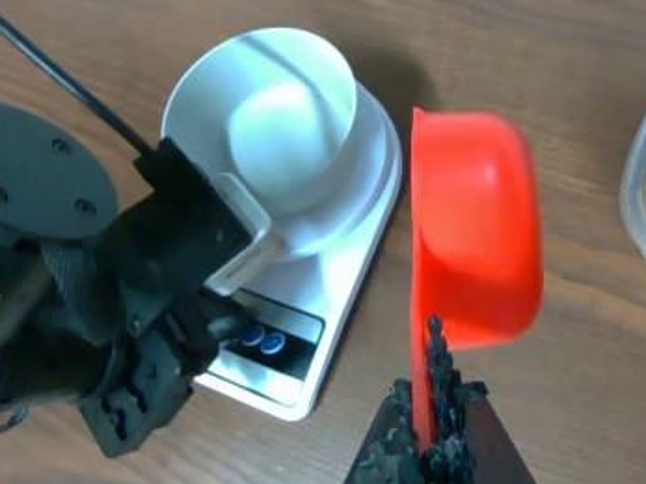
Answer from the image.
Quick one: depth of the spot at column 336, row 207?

0.372 m

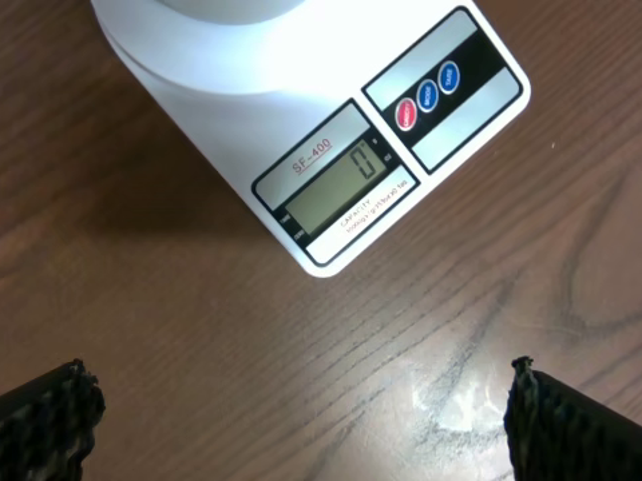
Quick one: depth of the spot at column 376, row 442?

0.237 m

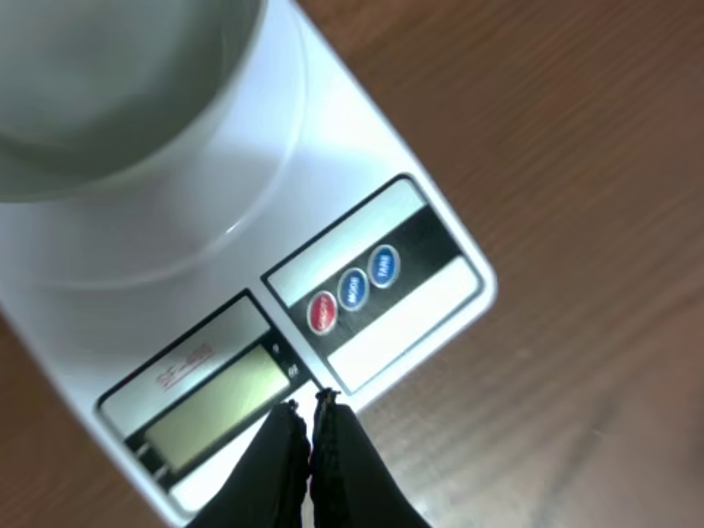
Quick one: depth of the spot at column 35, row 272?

0.146 m

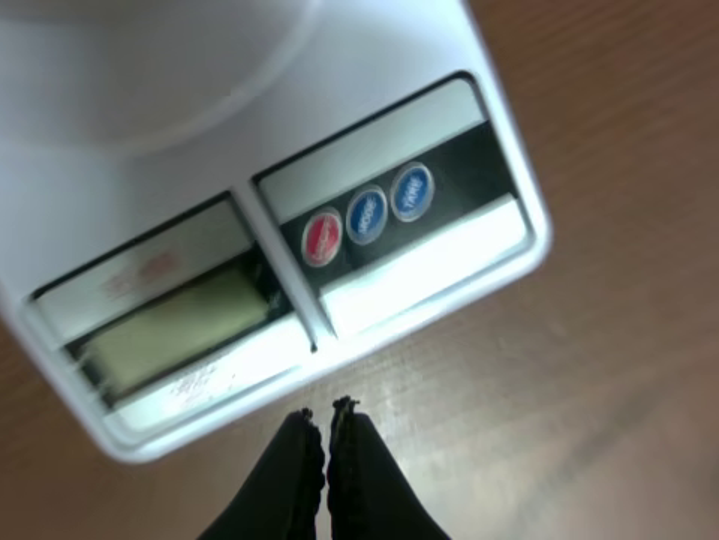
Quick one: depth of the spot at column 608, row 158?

0.165 m

